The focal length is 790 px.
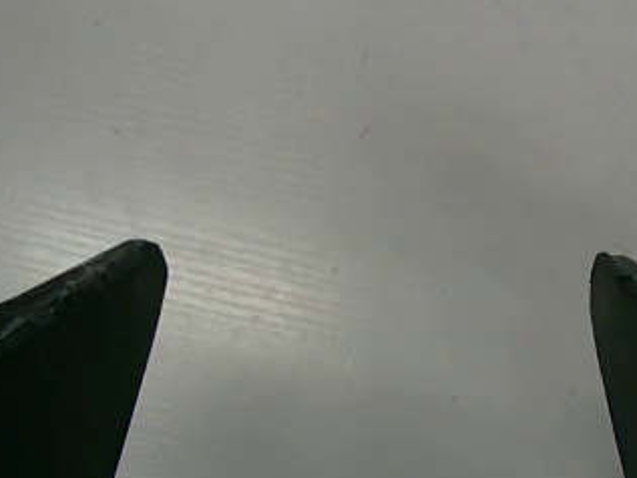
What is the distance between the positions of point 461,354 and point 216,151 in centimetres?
15.2

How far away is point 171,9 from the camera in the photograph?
1.284 ft

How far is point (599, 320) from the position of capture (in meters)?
0.139

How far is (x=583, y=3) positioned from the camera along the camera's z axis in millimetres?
407

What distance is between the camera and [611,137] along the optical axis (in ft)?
1.303

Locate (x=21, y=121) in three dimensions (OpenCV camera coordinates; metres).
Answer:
(-0.137, -0.055, 0.379)

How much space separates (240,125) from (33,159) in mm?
96

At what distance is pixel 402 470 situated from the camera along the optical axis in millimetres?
368

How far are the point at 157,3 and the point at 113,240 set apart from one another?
0.119 m

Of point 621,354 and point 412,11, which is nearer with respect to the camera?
point 621,354

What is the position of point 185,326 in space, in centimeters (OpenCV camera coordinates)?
(-5.9, 3.9, 37.1)

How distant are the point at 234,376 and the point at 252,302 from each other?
0.034m

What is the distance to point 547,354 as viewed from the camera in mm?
380

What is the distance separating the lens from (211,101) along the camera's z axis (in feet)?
1.268

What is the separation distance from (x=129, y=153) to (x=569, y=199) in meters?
0.217

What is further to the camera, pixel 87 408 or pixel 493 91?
pixel 493 91

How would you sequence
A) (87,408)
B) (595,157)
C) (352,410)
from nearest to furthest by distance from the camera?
(87,408)
(352,410)
(595,157)

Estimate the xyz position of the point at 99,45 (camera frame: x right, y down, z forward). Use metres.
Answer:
(-0.105, -0.094, 0.387)

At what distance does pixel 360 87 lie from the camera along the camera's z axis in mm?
392

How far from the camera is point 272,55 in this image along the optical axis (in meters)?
0.392

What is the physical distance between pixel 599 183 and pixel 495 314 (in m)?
0.088

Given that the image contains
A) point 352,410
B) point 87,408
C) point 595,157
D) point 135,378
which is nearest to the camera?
point 87,408
